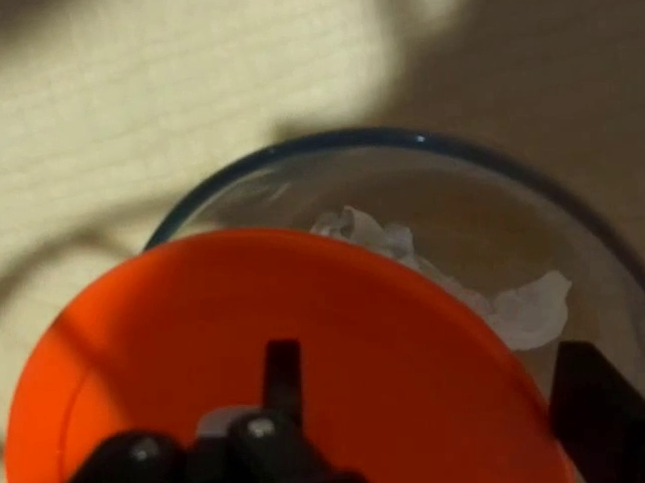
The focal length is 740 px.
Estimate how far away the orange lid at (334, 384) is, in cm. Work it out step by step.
Actual size ≈ 11.9 cm
Edges: (21, 377), (538, 390)
Apparent size = sqrt((538 - 21)^2 + (390 - 377)^2) = 517 px
Depth = focal length * actual size / apparent size = 740 * 11.9 / 517 = 17.0 cm
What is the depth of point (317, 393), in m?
0.159
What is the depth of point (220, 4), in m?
0.235
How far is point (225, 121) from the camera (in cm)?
24.8
